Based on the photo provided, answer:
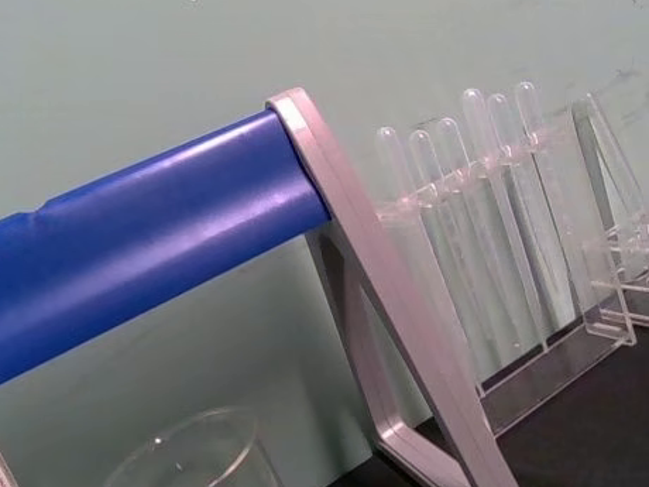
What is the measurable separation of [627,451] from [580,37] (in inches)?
16.38

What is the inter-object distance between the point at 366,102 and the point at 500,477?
0.322 metres

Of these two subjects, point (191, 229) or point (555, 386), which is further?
point (555, 386)

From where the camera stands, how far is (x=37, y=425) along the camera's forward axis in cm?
40.3

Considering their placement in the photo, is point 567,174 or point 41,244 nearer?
point 41,244

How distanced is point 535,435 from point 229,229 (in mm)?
296

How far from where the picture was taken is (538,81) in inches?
22.00

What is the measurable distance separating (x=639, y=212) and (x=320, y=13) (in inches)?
16.06

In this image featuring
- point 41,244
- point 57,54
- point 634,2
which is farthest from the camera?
point 634,2

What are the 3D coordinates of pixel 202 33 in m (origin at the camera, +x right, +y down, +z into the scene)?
(-0.097, -0.167, 0.445)

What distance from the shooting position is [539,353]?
0.518 metres

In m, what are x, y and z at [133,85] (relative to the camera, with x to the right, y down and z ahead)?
(-0.146, -0.121, 0.429)

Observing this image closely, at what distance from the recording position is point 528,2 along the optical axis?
0.551m

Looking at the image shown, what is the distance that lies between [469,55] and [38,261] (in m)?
0.427

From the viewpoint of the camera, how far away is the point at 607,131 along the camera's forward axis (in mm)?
583

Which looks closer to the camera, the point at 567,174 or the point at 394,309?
the point at 394,309

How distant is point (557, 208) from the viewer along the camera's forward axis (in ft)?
1.791

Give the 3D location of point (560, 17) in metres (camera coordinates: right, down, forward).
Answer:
(0.244, -0.233, 0.565)

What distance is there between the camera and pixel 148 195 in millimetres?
280

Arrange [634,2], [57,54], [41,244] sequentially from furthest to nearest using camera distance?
[634,2]
[57,54]
[41,244]

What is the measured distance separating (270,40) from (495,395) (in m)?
0.364

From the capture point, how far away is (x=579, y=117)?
0.571 metres

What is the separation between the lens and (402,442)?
1.462ft
